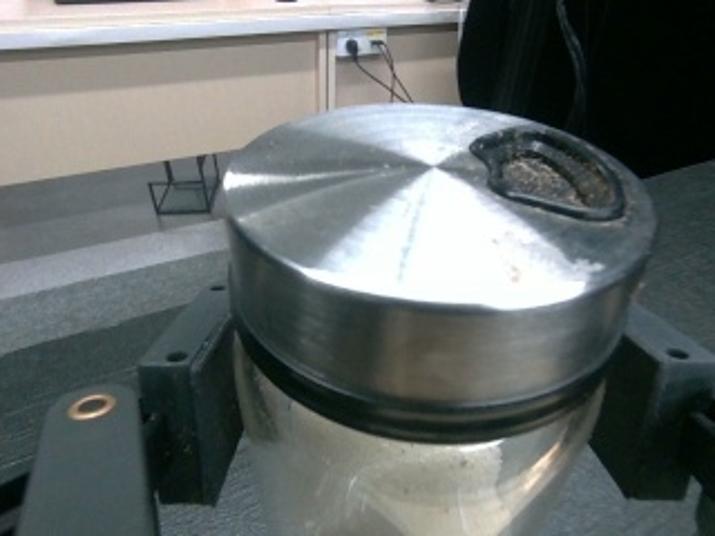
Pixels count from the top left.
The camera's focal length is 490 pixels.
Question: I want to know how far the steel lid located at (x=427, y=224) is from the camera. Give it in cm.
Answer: 6.4 cm

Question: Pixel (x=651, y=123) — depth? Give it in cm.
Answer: 118.6 cm

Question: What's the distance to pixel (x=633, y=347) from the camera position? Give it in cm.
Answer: 7.7 cm

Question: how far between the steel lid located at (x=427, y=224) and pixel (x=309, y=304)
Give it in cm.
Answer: 1.9 cm

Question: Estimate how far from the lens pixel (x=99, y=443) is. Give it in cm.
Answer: 6.0 cm

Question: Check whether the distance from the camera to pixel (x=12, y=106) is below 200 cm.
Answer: Yes

